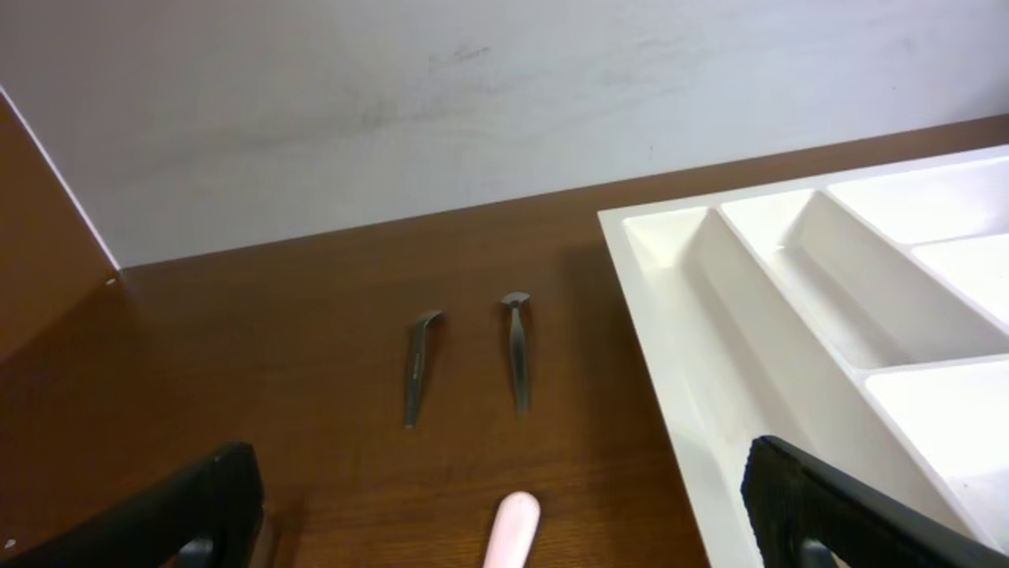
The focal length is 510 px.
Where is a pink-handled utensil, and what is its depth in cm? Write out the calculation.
Position in the image: (516, 519)
Edges: (494, 527), (532, 537)
Span in pixels = √((532 - 494)² + (537 - 527)²) = 39 px
True span ≈ 1.9 cm
Depth = focal length × true span / span in pixels = 510 × 1.9 / 39 = 24.8 cm
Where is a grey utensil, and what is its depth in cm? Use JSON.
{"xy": [429, 316], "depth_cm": 43.1}
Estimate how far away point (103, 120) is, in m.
0.573
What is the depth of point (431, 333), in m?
0.416
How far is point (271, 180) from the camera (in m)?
0.607
